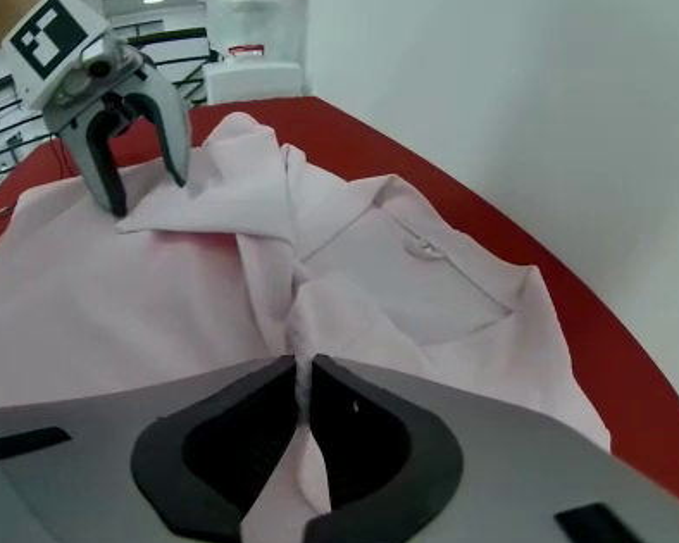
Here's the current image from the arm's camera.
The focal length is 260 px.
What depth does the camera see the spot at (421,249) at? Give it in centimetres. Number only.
25.1
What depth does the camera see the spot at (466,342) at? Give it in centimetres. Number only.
18.2
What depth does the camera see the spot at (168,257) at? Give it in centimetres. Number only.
18.3
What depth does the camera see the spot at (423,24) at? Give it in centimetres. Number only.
30.2
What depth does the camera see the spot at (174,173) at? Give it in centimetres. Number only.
19.1
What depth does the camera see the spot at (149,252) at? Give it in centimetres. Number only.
18.2
